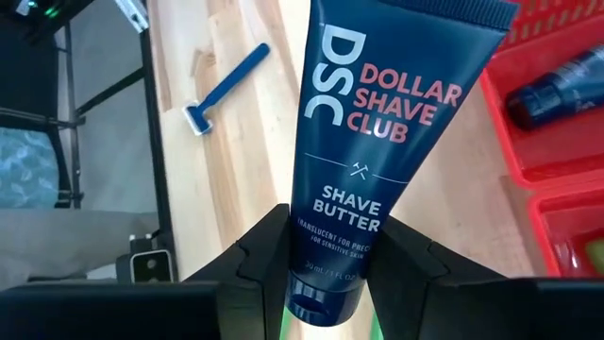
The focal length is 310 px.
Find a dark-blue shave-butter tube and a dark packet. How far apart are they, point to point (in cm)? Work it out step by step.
Dark-blue shave-butter tube: at (378, 142), depth: about 7.3 cm
Dark packet: at (557, 90), depth: about 18.2 cm
Difference across the image: about 14.1 cm
Depth difference = 18.2 - 7.3 = 10.9 cm
Total distance = sqrt(difference across the image^2 + depth difference^2) = sqrt(14.1^2 + 10.9^2) = 17.8 cm
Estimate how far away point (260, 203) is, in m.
0.30
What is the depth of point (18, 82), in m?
1.92
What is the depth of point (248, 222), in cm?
30.3
